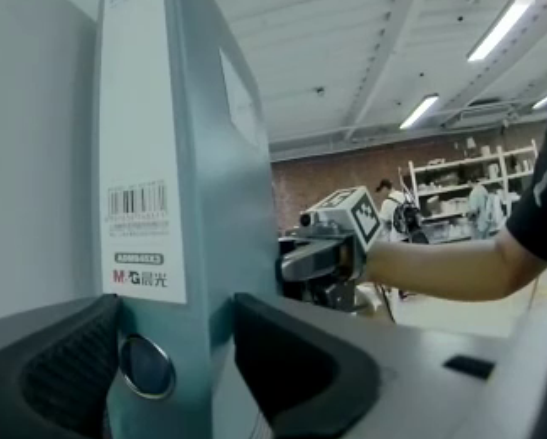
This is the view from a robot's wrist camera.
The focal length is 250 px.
Range to pixel (167, 139)? Use metres. No need to be exact. Reply in plain English.

The depth is 0.09m.

I need the depth offset of pixel (384, 66) relative to pixel (152, 73), please. Use metres. No need to be exact. Reply in plain English.

Roughly 2.53m.

Estimate the camera's range to pixel (289, 85). Use metres. No need to be exact. Reply in plain English.

Its depth is about 3.15m.

Depth estimate for pixel (139, 178), please. Use metres. No need to be exact. Reply in plain English.

Approximately 0.09m.

Depth estimate for pixel (130, 103), please. Use metres. No need to be exact. Reply in plain English.

It's 0.09m away.

Please tell me the depth of pixel (17, 124) as seen from the camera. Use metres. No need to be exact. Reply in plain English.

About 0.08m.

